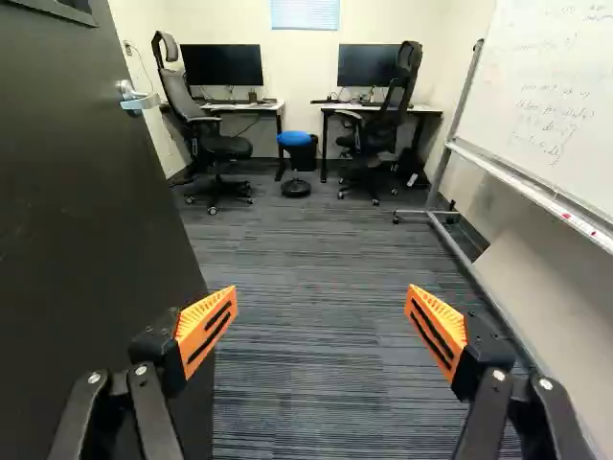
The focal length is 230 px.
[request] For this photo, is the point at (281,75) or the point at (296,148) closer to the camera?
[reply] the point at (296,148)
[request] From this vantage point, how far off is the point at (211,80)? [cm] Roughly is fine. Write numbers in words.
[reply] two hundred forty-eight centimetres
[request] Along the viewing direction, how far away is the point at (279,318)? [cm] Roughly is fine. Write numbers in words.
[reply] one hundred twenty-three centimetres
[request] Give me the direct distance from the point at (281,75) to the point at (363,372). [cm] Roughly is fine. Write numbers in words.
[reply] three hundred five centimetres
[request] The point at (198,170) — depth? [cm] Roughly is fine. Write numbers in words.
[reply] two hundred ninety centimetres
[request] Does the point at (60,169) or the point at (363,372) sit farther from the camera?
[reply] the point at (363,372)
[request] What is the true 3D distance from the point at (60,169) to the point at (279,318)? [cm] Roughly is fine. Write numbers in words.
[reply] one hundred six centimetres
